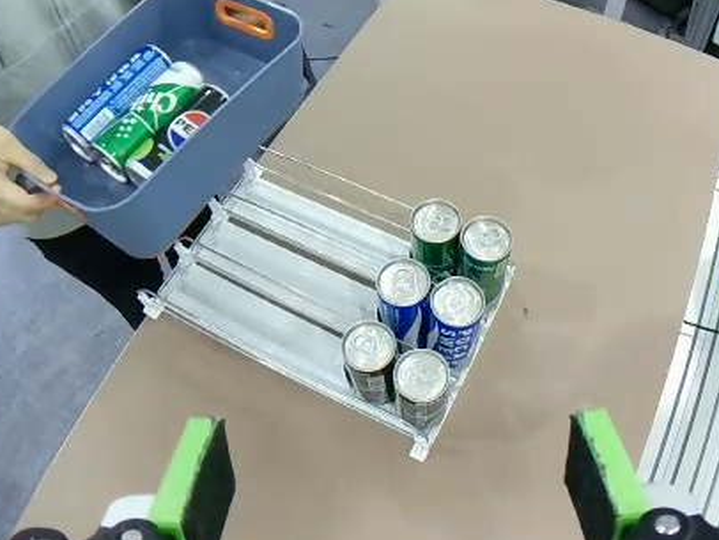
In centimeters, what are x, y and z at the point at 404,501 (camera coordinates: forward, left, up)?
(64.1, -4.5, -24.4)

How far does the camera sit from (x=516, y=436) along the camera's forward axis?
2.179ft

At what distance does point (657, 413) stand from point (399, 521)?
39.9cm

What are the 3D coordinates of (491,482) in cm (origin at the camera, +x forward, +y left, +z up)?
(64.3, -13.7, -22.7)

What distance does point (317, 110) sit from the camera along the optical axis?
2.942 feet

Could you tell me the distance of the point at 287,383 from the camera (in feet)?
2.34

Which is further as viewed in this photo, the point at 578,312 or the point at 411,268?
the point at 578,312

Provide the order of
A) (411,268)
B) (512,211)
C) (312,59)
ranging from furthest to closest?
(312,59)
(512,211)
(411,268)

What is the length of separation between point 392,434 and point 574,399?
20.7 cm

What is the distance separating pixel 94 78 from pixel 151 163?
0.418 ft

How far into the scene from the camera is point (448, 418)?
0.68 meters

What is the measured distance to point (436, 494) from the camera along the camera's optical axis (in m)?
0.64

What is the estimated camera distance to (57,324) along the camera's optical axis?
1767mm

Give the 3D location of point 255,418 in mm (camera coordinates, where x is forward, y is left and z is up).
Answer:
(695, 116, -166)

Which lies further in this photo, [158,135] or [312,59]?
[312,59]

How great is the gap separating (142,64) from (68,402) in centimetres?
131.2

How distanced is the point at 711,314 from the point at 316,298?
0.58m

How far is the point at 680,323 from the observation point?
0.71 meters

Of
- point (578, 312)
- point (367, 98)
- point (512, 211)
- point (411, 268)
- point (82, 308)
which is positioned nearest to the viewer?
point (411, 268)

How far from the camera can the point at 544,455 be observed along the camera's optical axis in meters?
0.65

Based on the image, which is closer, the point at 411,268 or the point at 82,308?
the point at 411,268

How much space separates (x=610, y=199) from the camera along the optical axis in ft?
2.61

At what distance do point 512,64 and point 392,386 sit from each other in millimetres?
555
